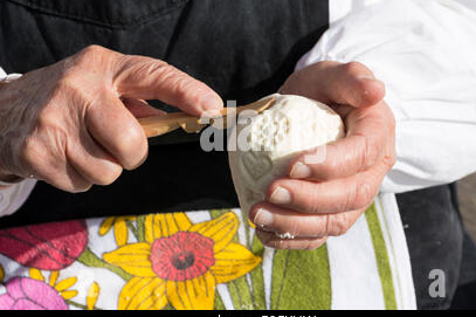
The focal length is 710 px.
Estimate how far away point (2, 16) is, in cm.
44.6
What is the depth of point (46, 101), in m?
0.373
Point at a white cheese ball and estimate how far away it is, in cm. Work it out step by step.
Pixel: (277, 143)
Opposite edges: (234, 180), (324, 104)
Span in the image = √((324 - 234)² + (180 - 104)²) = 118 px
Real span ≈ 6.7 cm
Depth = focal length × real span / span in the image = 710 × 6.7 / 118 = 40.3 cm
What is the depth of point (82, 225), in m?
0.484
